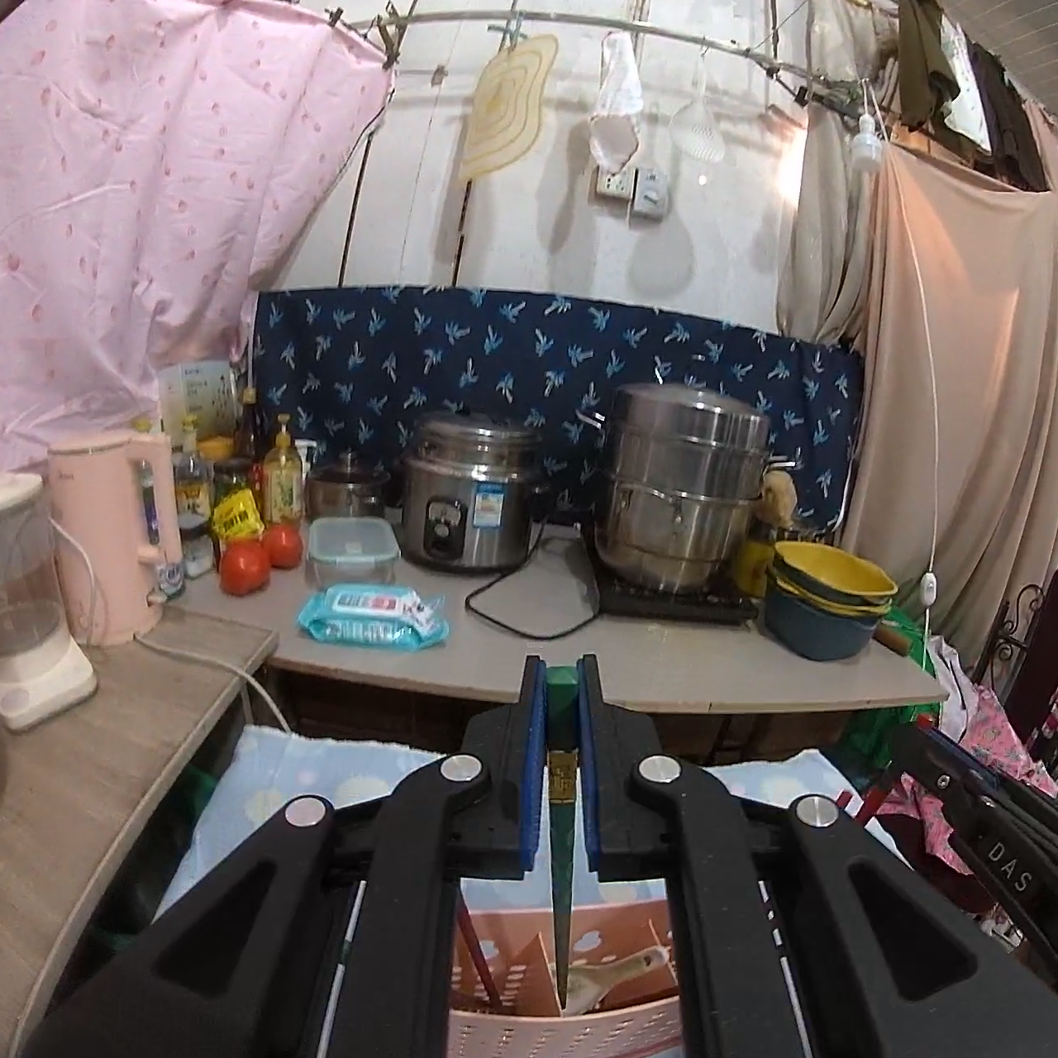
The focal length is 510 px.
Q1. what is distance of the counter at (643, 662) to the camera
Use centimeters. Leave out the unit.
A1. 69.9

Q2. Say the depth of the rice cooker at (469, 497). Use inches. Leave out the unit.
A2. 32.4

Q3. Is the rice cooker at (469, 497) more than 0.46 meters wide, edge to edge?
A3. No

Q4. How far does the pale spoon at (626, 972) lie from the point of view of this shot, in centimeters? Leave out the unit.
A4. 23.2

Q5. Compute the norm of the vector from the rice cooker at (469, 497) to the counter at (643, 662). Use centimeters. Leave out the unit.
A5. 38.0

